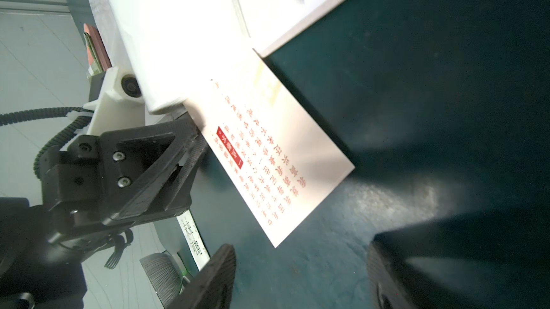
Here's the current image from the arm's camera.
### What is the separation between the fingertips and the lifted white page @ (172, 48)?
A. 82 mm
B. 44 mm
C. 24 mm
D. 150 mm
D. 150 mm

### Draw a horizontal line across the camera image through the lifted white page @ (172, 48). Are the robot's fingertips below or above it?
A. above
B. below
B. below

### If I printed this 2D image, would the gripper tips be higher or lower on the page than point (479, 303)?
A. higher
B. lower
A. higher

